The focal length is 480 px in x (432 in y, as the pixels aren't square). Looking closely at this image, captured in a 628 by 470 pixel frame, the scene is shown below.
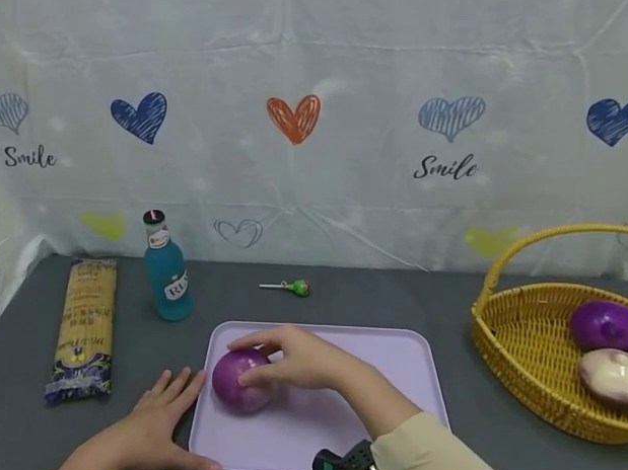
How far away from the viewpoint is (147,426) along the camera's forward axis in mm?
526

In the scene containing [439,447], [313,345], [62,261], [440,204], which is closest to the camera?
[439,447]

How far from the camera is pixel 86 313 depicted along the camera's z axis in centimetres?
69.0

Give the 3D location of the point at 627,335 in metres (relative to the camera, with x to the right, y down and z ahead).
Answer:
(0.380, 0.131, 0.661)

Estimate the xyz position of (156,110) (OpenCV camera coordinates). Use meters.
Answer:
(-0.214, -0.187, 0.617)

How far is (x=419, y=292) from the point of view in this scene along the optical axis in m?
0.796

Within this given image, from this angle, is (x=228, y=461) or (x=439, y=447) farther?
(x=228, y=461)

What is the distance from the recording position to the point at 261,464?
57.0cm

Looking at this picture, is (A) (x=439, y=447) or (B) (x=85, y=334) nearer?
(A) (x=439, y=447)

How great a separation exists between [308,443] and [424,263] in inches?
14.45

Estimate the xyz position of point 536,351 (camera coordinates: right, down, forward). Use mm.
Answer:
(290, 168, 704)

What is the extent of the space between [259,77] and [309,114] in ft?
0.286

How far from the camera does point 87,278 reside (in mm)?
740

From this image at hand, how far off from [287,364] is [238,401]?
0.103 m

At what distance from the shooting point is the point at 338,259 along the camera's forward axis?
833 mm

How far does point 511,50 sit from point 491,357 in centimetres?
42.5

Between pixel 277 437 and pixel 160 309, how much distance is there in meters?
0.255

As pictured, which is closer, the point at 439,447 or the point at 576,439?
the point at 439,447

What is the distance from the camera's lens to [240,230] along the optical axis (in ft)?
2.563

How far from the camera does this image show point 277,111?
617 millimetres

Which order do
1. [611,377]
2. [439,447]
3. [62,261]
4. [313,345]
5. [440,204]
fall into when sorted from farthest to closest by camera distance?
[62,261], [440,204], [611,377], [313,345], [439,447]

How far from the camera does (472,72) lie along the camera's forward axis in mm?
588

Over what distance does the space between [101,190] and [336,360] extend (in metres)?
0.462
